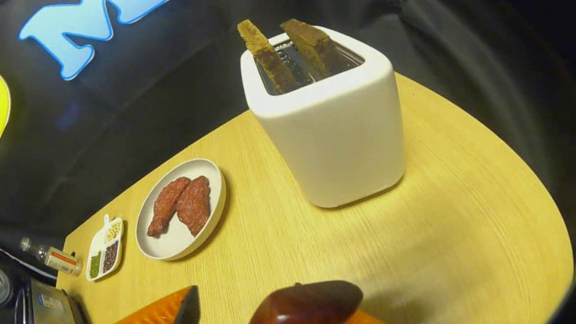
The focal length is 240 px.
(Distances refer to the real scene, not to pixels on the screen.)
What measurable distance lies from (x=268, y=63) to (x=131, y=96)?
0.46 metres

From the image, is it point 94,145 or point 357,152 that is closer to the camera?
point 357,152

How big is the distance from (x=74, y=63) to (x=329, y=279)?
0.67 metres

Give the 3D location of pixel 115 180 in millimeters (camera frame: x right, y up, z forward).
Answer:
(-485, -44, 536)

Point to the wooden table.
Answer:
[455, 231]

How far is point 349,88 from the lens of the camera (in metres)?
0.14

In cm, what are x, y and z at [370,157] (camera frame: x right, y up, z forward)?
(7.1, 0.6, 19.2)

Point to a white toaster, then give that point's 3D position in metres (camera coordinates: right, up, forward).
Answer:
(334, 129), at (0.033, 0.027, 0.164)

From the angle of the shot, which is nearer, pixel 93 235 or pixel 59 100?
pixel 59 100

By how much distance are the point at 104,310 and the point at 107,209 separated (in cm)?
35.3

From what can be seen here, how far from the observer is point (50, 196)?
0.44 m

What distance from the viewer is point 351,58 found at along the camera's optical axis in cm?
16.8

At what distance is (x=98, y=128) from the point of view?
17.36 inches

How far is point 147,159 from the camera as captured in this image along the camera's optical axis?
546mm

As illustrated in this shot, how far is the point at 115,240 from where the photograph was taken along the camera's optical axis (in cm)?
37.1

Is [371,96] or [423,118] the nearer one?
[371,96]

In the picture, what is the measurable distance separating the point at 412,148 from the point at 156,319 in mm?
310

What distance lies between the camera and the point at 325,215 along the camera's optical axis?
0.26 meters

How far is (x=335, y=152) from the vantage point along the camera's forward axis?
0.596 ft
